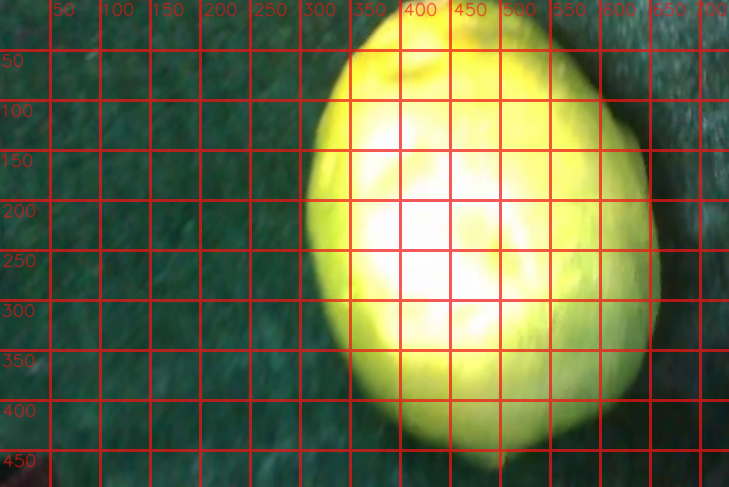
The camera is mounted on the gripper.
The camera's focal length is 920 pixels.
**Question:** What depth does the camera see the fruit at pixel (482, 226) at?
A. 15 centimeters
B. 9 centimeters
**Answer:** A

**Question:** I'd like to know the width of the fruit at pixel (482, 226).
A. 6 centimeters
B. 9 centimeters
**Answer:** A

